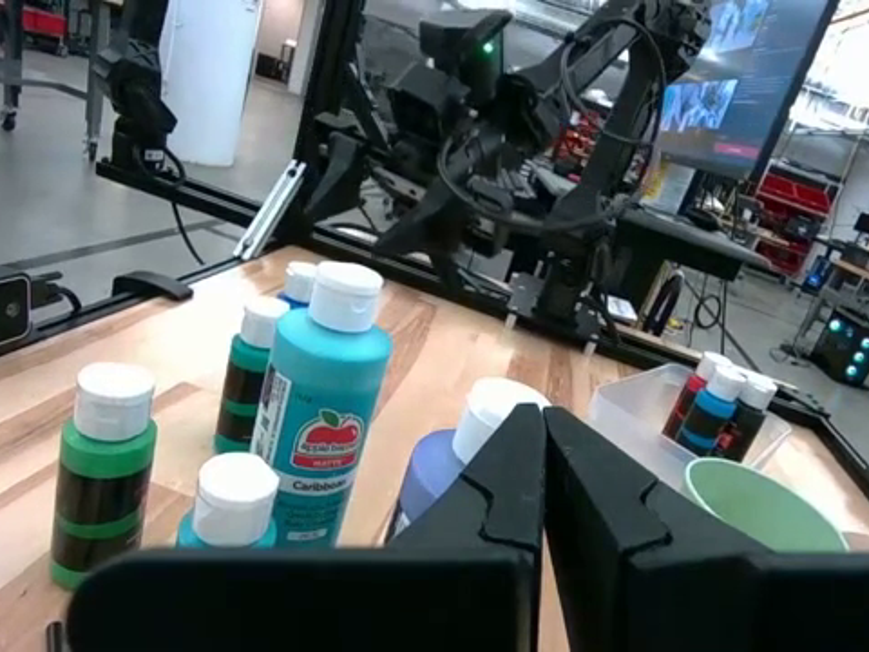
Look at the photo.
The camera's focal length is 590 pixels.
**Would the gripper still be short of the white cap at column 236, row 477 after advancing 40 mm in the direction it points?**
Yes.

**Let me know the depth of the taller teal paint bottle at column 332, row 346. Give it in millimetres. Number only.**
237

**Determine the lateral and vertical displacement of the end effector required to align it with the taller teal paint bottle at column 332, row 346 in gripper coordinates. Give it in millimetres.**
left by 74, then down by 34

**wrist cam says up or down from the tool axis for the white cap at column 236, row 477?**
down

